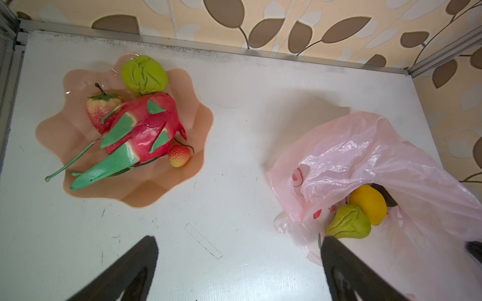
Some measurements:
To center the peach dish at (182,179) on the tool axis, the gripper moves 0.095 m to the left and 0.083 m down.
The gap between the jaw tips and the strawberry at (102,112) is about 0.300 m.
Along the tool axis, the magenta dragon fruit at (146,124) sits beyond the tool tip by 0.180 m.
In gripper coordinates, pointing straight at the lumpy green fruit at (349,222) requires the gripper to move down.
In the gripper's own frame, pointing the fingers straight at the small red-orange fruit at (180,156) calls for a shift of 0.101 m to the left and 0.051 m down.
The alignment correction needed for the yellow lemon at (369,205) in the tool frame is 0.309 m to the right and 0.197 m down.
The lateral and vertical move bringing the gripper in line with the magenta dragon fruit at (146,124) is 0.137 m to the left and 0.008 m up.
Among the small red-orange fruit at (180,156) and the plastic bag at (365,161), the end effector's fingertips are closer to the small red-orange fruit.
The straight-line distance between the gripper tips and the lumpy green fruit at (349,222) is 0.366 m.
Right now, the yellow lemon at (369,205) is 0.435 m from the gripper tips.
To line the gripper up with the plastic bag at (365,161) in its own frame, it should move 0.220 m to the right and 0.058 m down.
